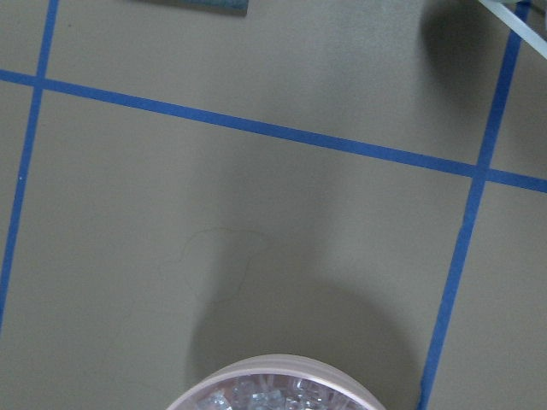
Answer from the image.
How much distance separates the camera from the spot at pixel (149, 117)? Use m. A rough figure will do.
approx. 0.35m
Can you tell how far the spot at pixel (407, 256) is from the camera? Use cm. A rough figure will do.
approx. 32cm
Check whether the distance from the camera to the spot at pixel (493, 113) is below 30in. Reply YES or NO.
YES
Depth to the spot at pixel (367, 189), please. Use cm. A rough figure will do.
approx. 33cm
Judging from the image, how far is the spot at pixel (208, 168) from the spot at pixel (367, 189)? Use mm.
approx. 137mm
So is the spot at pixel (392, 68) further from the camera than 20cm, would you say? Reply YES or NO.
YES
